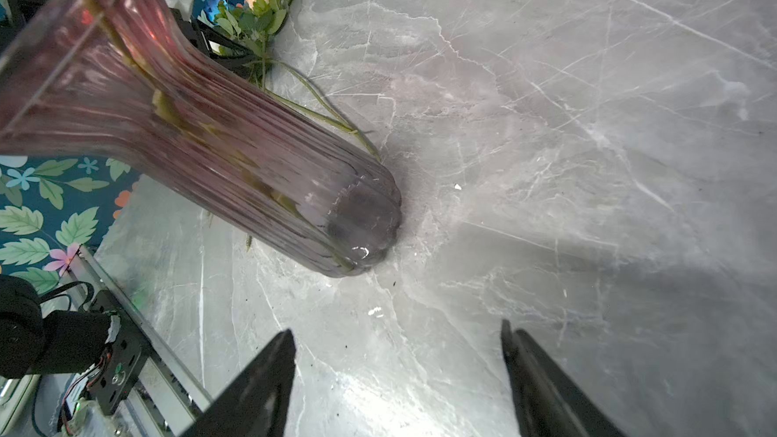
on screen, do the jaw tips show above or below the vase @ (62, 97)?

Below.

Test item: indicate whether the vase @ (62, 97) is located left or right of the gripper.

Left.

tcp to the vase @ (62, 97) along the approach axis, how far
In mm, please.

33 millimeters.

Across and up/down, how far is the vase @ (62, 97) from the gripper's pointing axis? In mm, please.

108 millimeters left; 67 millimeters up.

